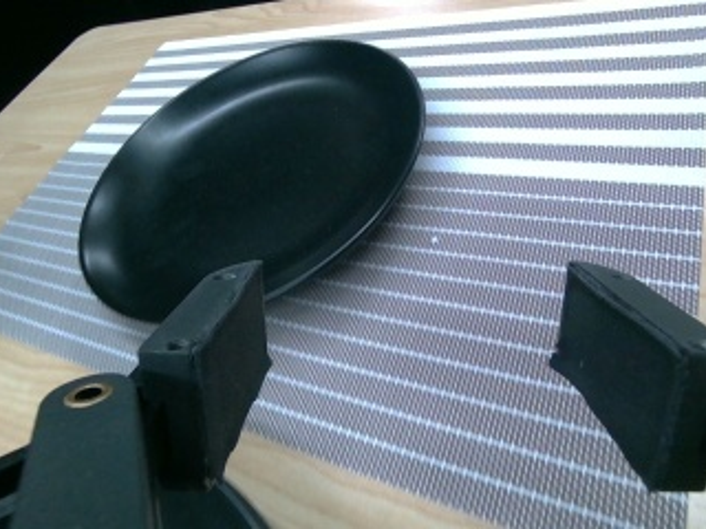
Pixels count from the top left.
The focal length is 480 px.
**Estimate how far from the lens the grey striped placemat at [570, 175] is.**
8.7 inches.

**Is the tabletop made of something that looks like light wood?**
Yes, it looks like light wood.

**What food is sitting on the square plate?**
The plate is rounded rather than square, and there is no food on it.

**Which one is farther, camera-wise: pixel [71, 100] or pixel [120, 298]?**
Pixel [71, 100].

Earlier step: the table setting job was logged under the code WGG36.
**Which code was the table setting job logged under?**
WGG36

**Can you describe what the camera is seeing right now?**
A dark, empty plate rests on a grey and white striped placemat on a light wood-look table. Two dark gripper fingers reach in from the lower left and the right, with open space between them.

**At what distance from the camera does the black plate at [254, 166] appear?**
11.7 inches.

